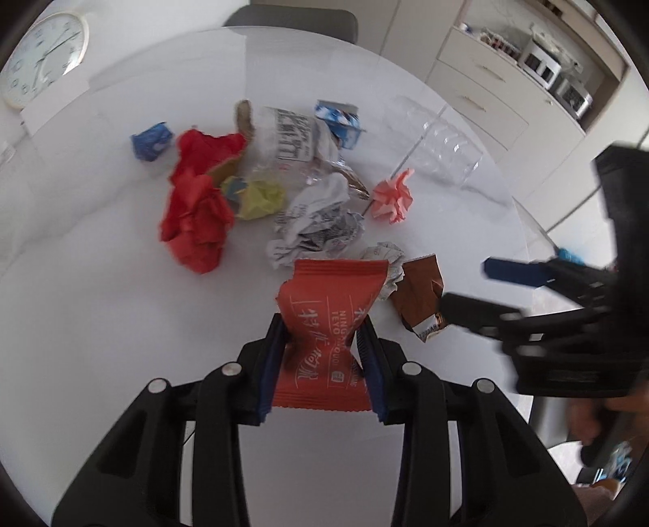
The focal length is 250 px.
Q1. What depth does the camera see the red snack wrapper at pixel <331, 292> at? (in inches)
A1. 4.0 in.

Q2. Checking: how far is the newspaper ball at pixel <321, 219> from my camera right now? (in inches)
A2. 5.9 in.

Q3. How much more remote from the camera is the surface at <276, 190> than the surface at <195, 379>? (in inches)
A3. 1.6 in.

